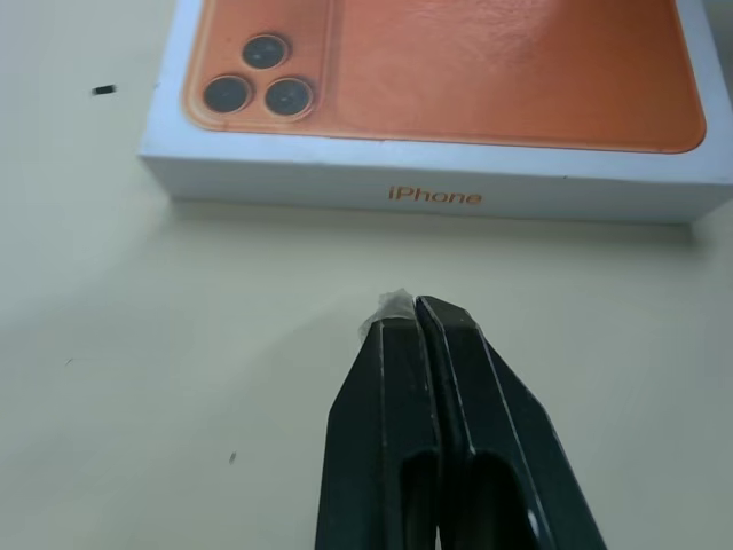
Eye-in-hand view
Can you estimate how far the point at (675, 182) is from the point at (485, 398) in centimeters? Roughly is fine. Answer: 10 cm
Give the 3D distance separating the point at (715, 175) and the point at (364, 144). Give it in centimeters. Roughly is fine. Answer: 10 cm
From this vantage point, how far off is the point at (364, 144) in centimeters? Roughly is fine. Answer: 13 cm
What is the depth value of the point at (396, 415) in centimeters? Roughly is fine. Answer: 6 cm
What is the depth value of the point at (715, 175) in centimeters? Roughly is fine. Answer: 12 cm
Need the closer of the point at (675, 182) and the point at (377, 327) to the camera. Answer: the point at (377, 327)
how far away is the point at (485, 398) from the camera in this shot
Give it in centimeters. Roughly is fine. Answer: 6 cm
